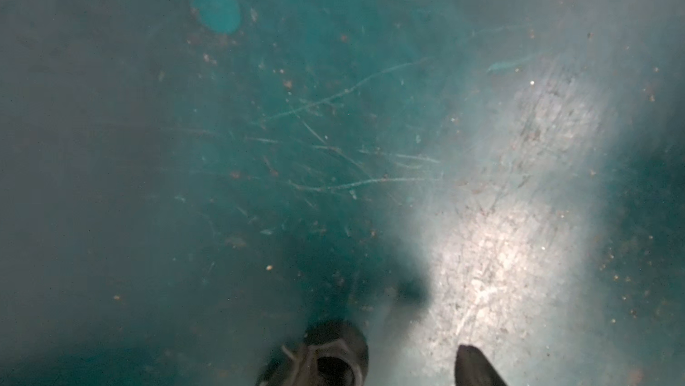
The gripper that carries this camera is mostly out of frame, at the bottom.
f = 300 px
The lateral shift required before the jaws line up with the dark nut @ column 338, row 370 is 0.017 m left.
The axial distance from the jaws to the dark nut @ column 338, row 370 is 0.005 m.
